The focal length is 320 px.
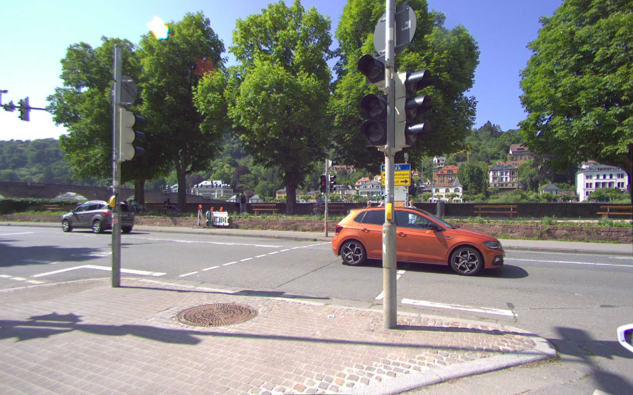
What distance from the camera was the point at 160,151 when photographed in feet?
115

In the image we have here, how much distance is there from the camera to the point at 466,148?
1943cm

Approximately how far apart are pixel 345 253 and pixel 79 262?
22.1ft

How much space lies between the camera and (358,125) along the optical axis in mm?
3642

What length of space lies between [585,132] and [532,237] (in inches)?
336

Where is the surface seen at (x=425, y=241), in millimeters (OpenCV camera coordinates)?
(2429, 919, 7413)

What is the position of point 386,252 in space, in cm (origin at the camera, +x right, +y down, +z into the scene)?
(159, 120, 763)

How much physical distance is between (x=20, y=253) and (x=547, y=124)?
27135 mm

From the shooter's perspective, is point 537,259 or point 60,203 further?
point 60,203

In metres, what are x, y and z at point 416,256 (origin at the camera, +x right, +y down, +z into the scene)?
(2.22, 1.25, 7.40)

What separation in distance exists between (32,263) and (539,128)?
26510 mm

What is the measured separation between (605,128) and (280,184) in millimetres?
20018

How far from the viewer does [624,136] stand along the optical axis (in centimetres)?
1584

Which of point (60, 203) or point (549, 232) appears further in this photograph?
point (60, 203)

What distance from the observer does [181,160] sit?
29233 mm

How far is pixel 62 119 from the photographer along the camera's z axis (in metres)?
28.1

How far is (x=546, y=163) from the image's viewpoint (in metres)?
24.0

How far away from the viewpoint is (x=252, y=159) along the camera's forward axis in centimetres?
2749

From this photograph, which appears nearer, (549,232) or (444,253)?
(444,253)

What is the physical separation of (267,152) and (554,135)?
1986 centimetres

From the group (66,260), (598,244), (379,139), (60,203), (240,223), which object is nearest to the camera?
(379,139)

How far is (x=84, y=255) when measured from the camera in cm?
929

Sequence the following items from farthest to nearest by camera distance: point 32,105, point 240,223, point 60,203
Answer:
point 60,203 > point 240,223 > point 32,105
